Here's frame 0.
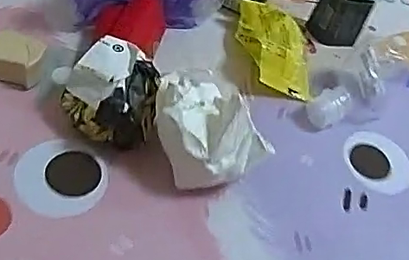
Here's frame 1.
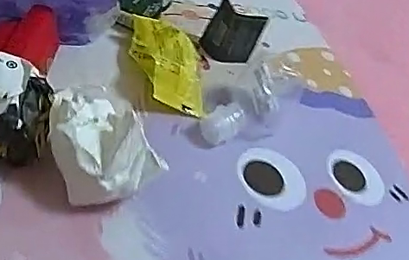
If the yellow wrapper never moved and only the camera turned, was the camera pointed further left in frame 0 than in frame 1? yes
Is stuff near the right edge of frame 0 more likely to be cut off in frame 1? no
